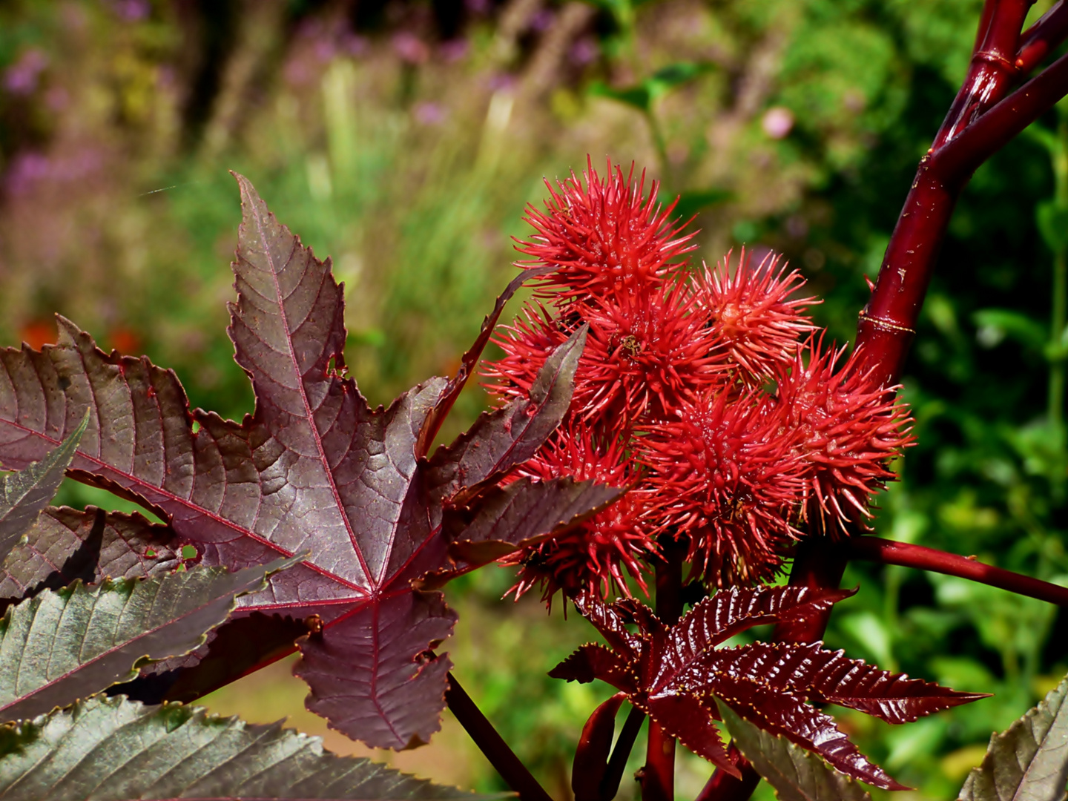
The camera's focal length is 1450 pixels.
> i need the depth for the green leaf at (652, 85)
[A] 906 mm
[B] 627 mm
B
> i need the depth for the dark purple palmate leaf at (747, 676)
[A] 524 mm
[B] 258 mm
B
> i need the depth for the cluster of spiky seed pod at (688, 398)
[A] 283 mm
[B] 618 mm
A
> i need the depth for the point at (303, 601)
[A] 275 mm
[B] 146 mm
A
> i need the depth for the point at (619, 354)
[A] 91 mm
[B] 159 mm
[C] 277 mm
C
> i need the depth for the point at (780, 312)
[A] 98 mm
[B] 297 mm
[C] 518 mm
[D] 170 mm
B
